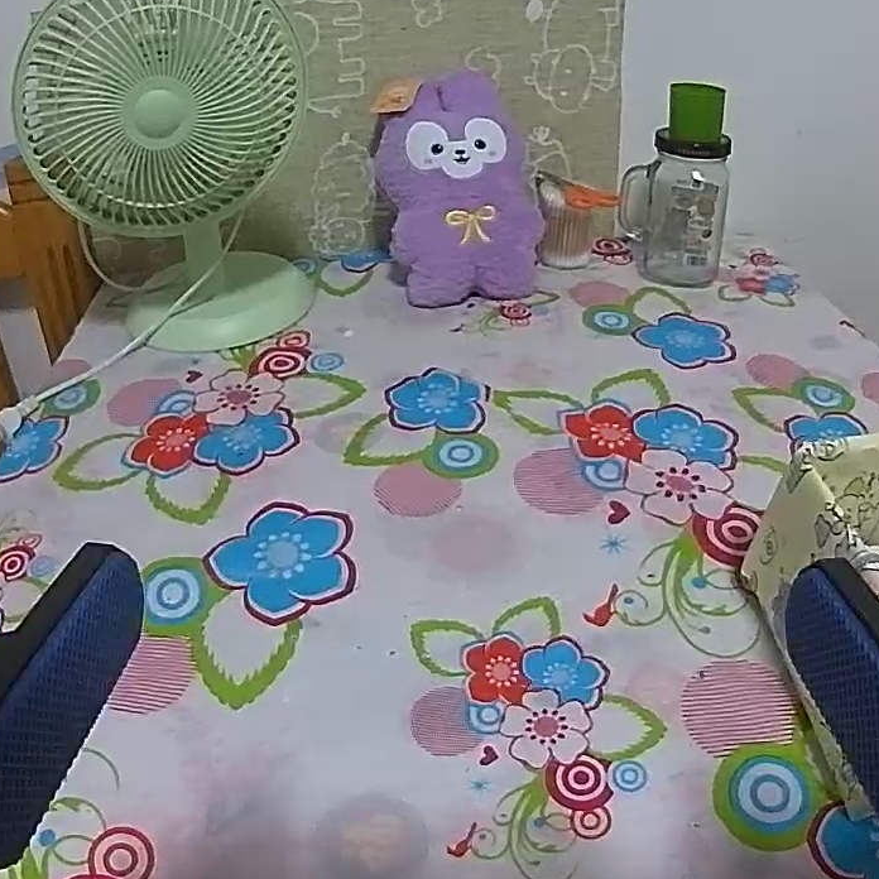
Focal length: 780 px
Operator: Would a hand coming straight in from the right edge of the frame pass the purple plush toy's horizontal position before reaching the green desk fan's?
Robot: yes
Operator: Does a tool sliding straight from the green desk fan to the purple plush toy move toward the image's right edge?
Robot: yes
